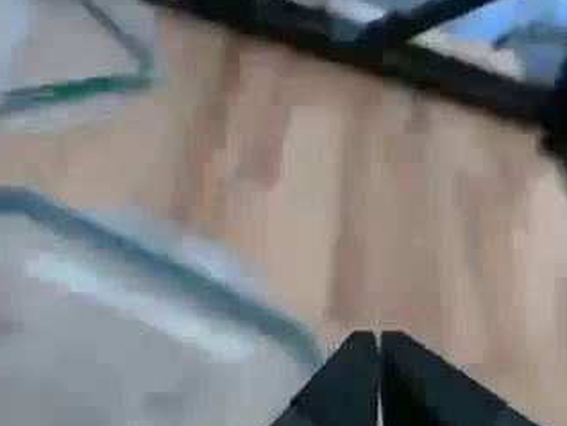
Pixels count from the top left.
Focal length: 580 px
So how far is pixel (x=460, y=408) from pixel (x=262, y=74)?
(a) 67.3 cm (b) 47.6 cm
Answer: (b) 47.6 cm
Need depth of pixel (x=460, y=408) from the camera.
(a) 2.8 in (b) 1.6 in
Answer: (a) 2.8 in
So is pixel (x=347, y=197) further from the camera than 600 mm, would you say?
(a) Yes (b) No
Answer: (b) No
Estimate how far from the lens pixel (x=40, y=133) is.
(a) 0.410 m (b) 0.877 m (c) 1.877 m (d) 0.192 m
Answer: (a) 0.410 m
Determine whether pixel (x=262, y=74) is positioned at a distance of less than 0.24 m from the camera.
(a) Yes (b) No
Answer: (b) No
